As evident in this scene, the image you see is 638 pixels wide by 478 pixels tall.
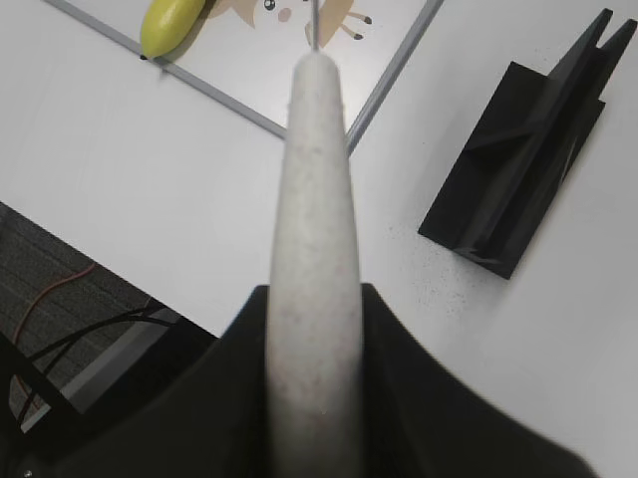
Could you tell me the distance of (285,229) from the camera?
4.00 inches

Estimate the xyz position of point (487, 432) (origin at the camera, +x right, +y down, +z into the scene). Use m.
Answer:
(0.021, 0.027, 0.063)

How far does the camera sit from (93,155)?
1.489 ft

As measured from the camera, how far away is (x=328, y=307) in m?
0.091

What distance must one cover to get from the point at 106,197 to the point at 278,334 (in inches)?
16.05

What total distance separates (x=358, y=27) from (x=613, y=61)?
0.208 m

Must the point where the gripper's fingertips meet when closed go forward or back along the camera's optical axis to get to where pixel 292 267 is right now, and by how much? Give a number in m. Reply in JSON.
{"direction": "back", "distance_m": 0.026}

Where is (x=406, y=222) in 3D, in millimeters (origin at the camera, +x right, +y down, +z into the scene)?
(71, 2, 404)

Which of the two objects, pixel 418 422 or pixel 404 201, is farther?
pixel 404 201

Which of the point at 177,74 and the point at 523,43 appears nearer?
the point at 523,43

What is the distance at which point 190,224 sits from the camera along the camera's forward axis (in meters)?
0.434

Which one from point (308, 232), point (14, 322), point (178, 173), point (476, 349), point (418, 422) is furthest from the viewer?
point (14, 322)

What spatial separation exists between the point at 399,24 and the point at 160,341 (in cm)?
67.1

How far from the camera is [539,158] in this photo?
0.283m

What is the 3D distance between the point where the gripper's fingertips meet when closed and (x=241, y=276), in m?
0.311

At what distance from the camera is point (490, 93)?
1.311 feet

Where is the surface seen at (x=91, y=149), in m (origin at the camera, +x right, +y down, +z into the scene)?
(-0.212, -0.065, 0.455)

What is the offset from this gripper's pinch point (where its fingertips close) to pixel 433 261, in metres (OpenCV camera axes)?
(0.093, 0.008, 0.277)

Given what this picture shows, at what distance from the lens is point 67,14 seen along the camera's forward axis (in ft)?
1.532

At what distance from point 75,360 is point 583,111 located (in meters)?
1.261

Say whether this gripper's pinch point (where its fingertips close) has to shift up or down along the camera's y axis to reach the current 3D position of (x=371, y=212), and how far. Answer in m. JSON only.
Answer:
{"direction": "up", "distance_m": 0.032}

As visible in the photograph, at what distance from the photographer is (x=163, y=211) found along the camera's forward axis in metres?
0.439

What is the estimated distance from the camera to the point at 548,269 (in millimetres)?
384

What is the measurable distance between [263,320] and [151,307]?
104.8 centimetres

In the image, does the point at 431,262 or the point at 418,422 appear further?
the point at 431,262

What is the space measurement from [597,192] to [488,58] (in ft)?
0.448

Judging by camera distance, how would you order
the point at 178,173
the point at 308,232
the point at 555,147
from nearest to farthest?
the point at 308,232
the point at 555,147
the point at 178,173
